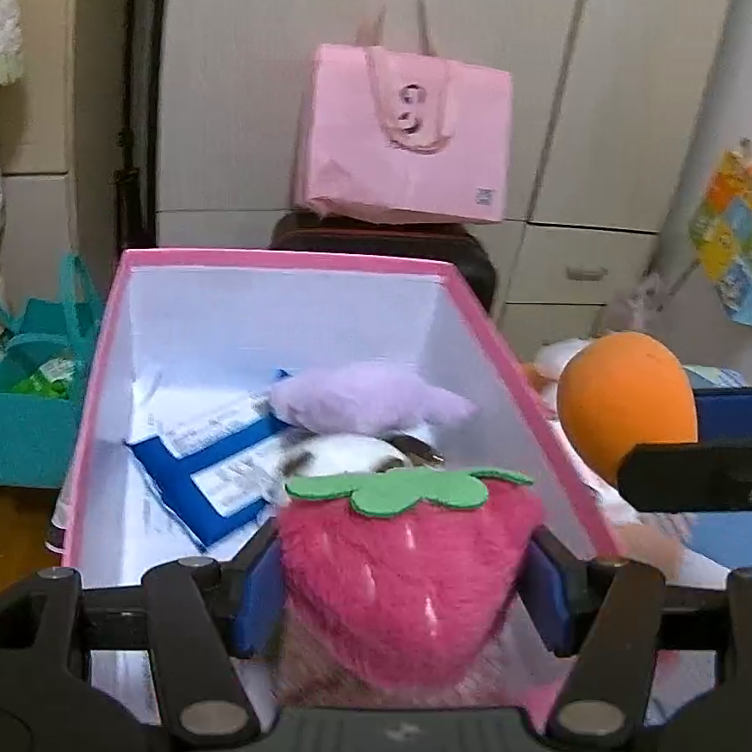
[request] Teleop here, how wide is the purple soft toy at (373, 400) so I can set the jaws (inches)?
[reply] 1.5 inches or so.
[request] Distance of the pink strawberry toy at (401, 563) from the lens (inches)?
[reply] Its depth is about 5.0 inches.
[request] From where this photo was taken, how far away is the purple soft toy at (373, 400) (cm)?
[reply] About 32.7 centimetres.
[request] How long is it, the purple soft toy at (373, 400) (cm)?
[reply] 11.4 centimetres.
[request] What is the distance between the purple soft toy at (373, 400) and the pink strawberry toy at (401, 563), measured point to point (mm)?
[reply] 202 millimetres
